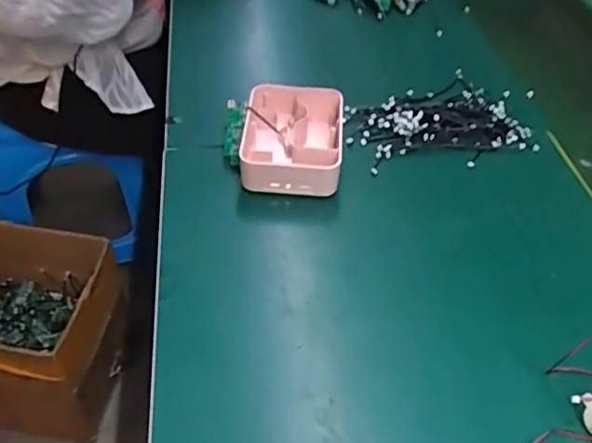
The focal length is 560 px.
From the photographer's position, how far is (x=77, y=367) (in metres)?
1.061

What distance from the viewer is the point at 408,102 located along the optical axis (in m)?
0.647

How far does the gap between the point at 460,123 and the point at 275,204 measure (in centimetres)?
23.5

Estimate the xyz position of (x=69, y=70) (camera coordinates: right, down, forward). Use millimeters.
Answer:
(-347, -232, 853)

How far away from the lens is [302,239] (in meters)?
0.524

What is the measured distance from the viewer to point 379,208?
1.802ft

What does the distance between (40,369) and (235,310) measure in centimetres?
58.3

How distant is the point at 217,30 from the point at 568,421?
730mm

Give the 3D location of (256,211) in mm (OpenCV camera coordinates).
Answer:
(-39, -10, 549)

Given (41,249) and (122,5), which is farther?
(41,249)

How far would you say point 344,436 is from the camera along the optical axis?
1.307 feet

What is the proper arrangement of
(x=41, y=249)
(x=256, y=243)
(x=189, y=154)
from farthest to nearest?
(x=41, y=249) > (x=189, y=154) > (x=256, y=243)

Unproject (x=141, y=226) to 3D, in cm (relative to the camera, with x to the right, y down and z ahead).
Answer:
(-34.1, 1.1, 122.7)

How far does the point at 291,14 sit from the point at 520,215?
0.567 meters

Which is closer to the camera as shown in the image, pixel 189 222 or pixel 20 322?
pixel 189 222

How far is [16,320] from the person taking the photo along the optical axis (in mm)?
1065

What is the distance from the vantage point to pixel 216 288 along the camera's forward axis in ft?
1.586

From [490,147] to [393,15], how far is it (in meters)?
0.297

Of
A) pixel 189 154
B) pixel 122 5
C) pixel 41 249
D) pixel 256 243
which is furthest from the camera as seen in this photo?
pixel 41 249

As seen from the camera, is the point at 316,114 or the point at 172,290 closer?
the point at 172,290

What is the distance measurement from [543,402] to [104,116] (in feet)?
2.589

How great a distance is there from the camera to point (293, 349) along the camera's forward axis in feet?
1.456

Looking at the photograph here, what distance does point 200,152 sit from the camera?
1.919 ft
